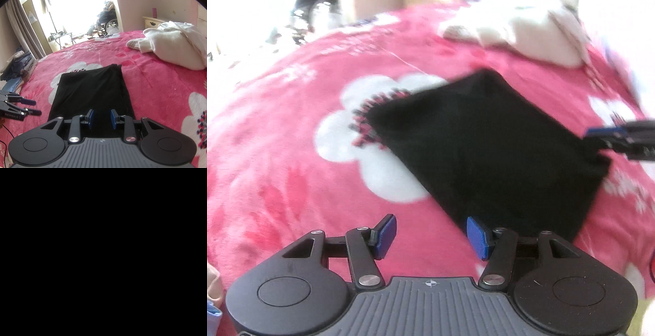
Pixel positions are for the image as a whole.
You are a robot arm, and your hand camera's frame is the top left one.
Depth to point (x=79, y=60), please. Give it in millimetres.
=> It's roughly 484 millimetres from the lens.
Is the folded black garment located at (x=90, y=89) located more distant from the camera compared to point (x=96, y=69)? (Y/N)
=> N
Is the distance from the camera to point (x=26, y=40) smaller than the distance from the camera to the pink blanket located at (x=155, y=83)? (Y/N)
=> N
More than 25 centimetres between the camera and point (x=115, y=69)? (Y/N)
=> Y
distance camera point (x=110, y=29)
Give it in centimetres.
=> The camera is 166.6 centimetres from point (x=110, y=29).
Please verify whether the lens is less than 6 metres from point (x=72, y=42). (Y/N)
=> Y
